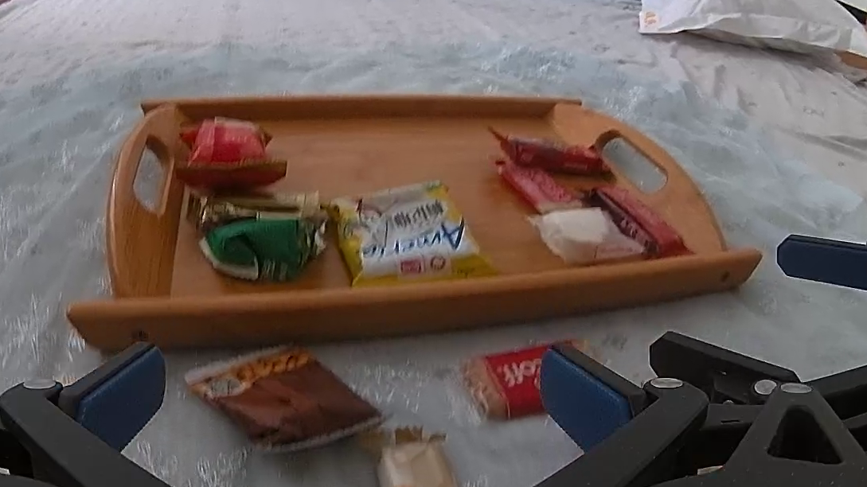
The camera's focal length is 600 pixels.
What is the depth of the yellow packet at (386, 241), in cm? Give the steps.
True span ≈ 6.7 cm
Edge pixels: (341, 250), (466, 227)
Apparent span = √((466 - 341)² + (250 - 227)²) = 127 px
Distance from the camera = focal length · true span / apparent span = 600 · 6.7 / 127 = 31.7 cm
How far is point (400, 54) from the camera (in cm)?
64.3
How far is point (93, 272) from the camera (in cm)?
29.7
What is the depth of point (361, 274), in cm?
28.4
